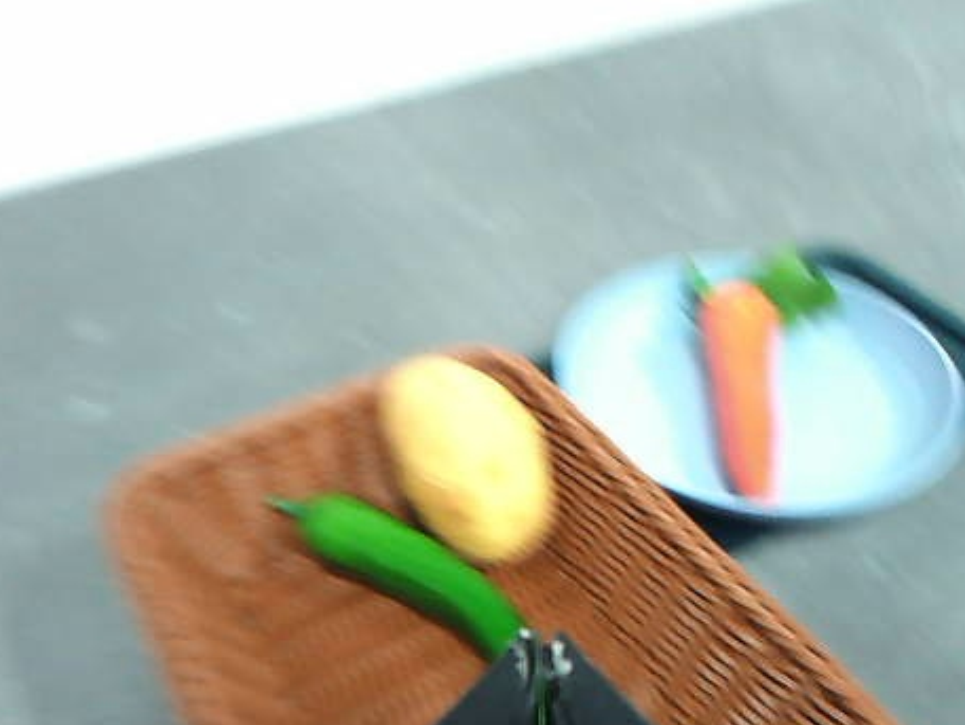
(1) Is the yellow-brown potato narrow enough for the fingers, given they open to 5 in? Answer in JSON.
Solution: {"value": true}
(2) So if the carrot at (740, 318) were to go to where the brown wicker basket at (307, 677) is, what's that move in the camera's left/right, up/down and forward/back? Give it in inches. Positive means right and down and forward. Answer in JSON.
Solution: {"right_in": -7.8, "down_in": 6.4, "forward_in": -5.1}
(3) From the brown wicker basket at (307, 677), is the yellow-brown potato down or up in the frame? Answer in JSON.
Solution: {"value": "up"}
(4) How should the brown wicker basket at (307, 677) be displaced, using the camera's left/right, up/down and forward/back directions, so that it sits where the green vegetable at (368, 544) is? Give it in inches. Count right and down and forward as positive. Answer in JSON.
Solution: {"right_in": 0.9, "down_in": -2.0, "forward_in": 0.5}
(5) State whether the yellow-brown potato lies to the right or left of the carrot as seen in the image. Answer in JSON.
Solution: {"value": "left"}
